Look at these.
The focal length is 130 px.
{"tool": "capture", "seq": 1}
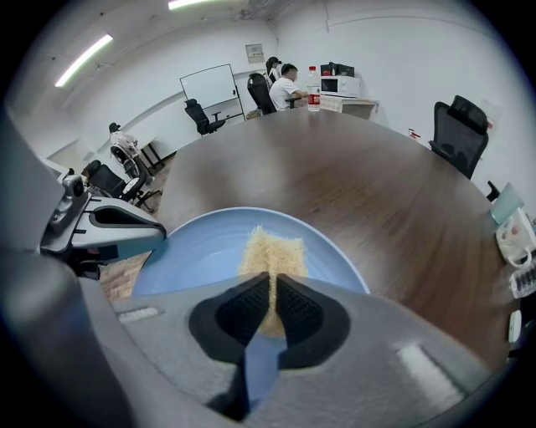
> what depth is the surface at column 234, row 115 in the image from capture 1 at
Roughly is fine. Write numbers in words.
Three thousand sixty-nine millimetres.
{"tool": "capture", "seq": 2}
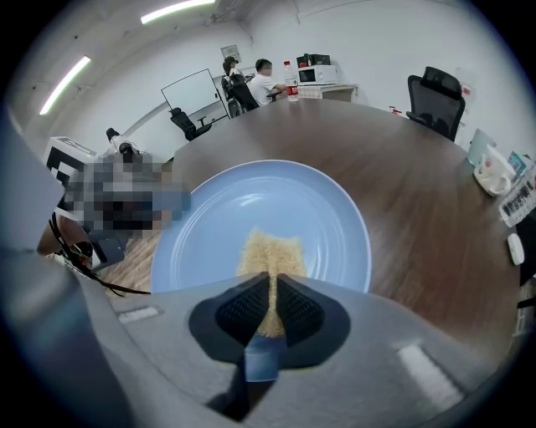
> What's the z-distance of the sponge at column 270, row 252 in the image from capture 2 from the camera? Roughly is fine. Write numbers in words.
One hundred twenty-four millimetres.
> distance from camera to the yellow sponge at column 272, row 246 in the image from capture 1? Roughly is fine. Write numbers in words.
One hundred twenty-one millimetres.
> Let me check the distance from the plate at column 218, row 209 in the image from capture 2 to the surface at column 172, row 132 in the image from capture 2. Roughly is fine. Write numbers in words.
Four thousand ten millimetres.
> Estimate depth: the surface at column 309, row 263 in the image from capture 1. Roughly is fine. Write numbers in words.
One hundred fifteen millimetres.
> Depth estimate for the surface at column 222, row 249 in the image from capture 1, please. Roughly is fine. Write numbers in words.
One hundred forty-five millimetres.
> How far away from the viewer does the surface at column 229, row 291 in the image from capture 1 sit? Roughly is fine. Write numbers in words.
Sixty-eight millimetres.
